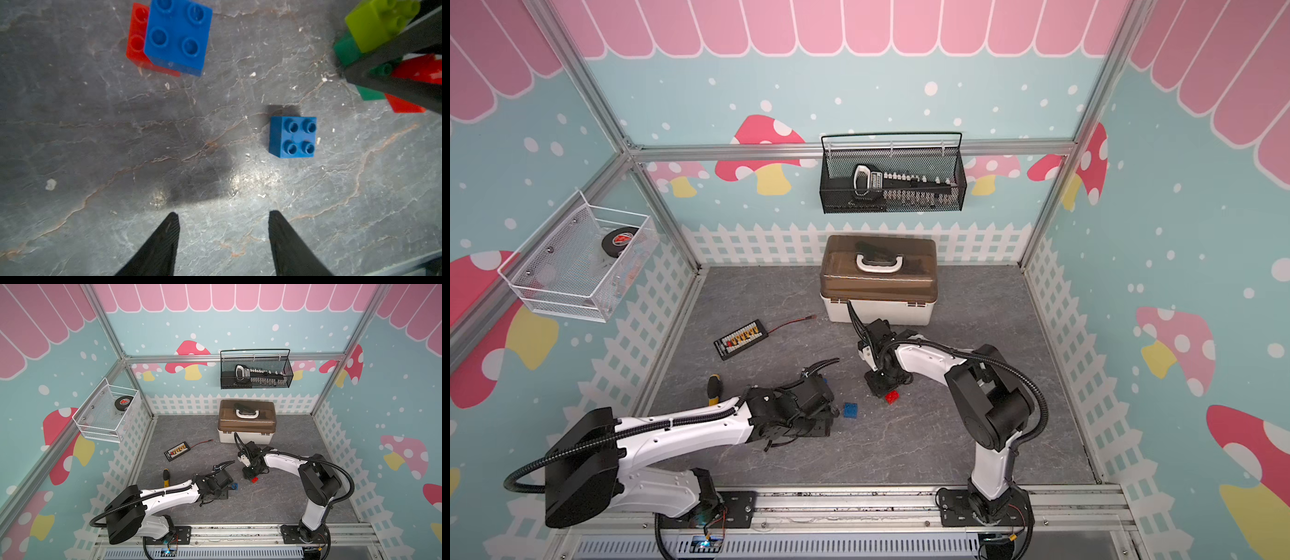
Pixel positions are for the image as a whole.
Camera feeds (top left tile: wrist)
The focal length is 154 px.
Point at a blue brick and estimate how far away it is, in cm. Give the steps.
Position in the image: (293, 137)
Edge pixels: (291, 157), (294, 116)
Size in the image = √((294 - 291)² + (157 - 116)²) = 41 px
True size ≈ 3.2 cm
Depth = focal length · true size / size in the image = 154 · 3.2 / 41 = 12.0 cm
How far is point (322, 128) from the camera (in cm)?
15.2
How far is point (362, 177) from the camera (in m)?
0.168
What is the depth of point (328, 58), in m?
0.145
